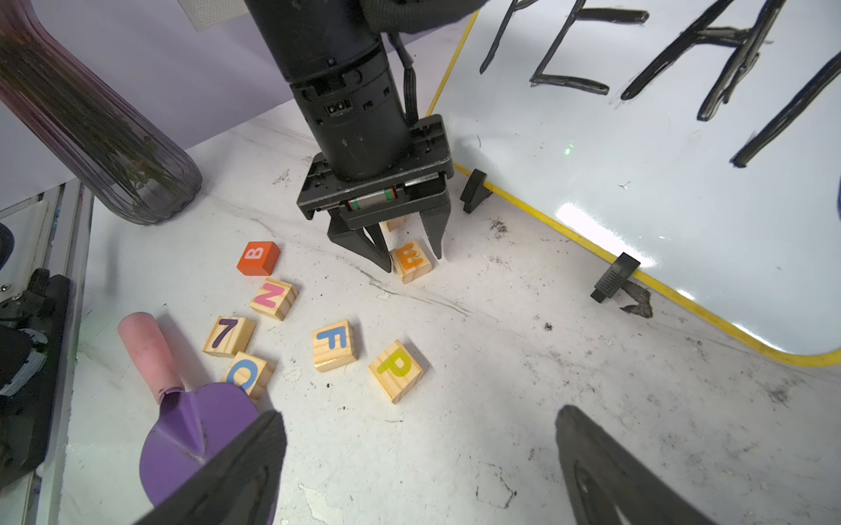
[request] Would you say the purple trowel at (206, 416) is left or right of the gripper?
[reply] left
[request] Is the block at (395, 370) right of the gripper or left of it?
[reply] left
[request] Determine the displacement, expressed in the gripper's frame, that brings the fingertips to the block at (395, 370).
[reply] left by 0.016 m, down by 0.078 m, forward by 0.095 m
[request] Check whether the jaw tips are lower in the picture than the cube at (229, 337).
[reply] yes
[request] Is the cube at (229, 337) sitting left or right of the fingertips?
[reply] left
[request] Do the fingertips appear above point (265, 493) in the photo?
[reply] yes
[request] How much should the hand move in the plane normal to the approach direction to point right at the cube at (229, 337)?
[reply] left by 0.159 m, down by 0.081 m
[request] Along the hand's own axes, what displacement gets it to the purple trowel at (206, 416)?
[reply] left by 0.148 m, down by 0.098 m, forward by 0.074 m
